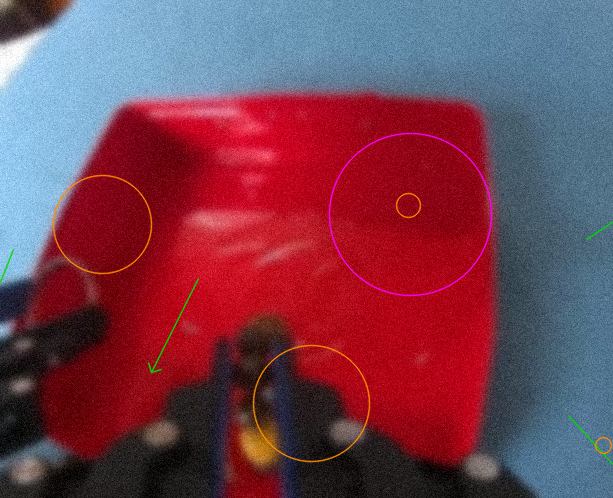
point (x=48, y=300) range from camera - 23.0 centimeters.
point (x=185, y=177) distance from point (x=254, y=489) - 23.7 centimeters.
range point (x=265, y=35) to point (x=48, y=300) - 33.5 centimeters.
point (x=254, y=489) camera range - 20.6 centimeters.
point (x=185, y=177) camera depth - 33.4 centimeters.
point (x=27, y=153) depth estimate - 39.7 centimeters.
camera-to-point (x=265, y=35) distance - 41.2 centimeters.
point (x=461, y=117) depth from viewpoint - 24.2 centimeters.
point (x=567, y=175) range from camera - 28.2 centimeters.
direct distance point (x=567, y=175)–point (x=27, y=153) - 52.0 centimeters.
